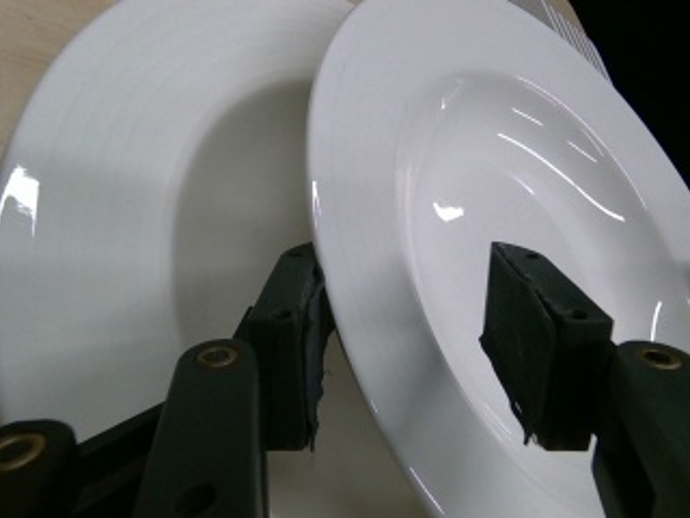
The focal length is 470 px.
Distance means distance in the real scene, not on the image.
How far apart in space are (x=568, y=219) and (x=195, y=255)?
6.07 inches

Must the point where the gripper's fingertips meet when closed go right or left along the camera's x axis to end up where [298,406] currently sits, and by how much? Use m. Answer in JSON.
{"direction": "left", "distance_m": 0.023}

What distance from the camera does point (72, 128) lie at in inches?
3.63

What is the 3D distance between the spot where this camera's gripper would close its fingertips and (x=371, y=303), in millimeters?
25

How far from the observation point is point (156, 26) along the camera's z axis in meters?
0.11

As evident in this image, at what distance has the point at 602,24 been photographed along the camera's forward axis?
647 mm

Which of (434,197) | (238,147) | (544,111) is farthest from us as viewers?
(544,111)

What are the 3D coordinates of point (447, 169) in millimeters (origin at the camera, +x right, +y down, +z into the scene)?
(37, -32, 168)

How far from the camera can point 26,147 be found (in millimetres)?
87

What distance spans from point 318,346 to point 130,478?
34mm

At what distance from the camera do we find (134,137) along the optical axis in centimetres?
10.1

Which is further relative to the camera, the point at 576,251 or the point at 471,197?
the point at 576,251

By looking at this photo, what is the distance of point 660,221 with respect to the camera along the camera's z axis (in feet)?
0.65

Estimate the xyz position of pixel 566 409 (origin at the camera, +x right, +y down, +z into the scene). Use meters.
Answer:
(0.035, 0.024, 0.071)

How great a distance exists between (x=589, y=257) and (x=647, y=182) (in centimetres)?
4.5

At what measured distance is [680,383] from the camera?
6.0 centimetres

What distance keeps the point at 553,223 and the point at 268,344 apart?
0.520ft

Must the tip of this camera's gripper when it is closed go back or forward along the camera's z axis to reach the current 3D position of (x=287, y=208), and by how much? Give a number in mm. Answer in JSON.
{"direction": "forward", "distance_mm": 30}

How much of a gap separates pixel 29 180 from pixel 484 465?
0.327 feet

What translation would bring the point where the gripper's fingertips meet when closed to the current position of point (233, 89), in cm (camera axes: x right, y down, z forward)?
(-4.5, -5.3, 1.3)

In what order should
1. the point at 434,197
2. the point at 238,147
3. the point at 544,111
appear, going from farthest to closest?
1. the point at 544,111
2. the point at 434,197
3. the point at 238,147

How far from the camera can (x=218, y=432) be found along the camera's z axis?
5.7 centimetres

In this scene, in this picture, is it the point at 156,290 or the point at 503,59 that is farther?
the point at 503,59

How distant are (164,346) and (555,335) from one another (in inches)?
2.59

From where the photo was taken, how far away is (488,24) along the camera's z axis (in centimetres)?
17.7

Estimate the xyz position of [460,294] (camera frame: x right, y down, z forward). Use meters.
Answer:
(0.038, 0.012, 0.152)

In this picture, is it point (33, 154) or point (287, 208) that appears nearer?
point (33, 154)
